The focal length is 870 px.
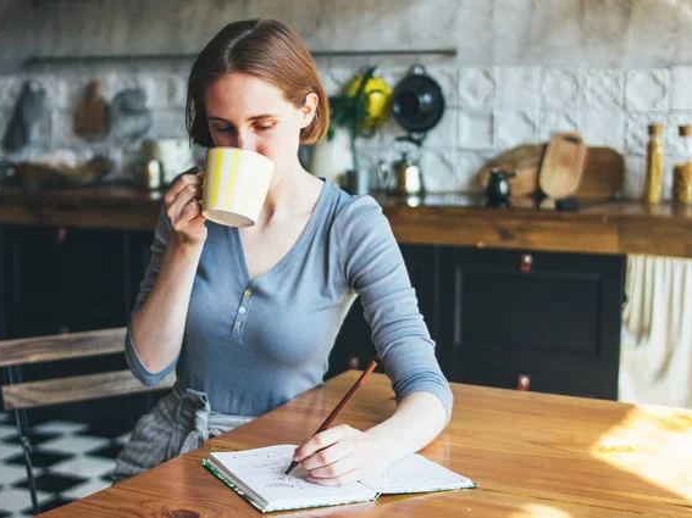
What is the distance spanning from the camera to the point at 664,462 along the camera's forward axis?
1186mm

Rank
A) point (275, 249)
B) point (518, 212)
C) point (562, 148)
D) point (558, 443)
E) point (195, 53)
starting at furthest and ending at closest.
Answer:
point (195, 53) → point (562, 148) → point (518, 212) → point (275, 249) → point (558, 443)

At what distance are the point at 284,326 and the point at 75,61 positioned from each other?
3.19 m

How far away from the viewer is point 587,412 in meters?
1.41

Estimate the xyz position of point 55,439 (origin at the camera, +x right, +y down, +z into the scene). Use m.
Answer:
(-1.17, 0.73, 3.51)

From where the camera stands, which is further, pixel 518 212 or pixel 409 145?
pixel 409 145

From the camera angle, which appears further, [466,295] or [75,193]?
[75,193]

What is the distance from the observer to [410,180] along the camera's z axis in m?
3.51

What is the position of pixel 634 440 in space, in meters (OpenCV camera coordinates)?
(0.42, 0.27, 1.27)

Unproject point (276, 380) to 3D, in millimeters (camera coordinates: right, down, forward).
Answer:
(-123, 216, 1540)

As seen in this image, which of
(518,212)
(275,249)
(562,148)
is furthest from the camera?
(562,148)

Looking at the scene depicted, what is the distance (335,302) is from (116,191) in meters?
2.34

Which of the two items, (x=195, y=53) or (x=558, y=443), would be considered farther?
(x=195, y=53)

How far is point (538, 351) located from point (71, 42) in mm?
2779

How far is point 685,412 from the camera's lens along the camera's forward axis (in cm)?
142

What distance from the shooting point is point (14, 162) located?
4.27 metres

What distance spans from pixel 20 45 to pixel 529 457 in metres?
3.92

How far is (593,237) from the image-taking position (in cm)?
274

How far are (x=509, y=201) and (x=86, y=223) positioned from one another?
1678 mm

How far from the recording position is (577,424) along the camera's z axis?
4.41 feet

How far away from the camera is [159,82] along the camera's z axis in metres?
4.09

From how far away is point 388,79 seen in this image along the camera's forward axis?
3689 millimetres

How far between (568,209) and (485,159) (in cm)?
83
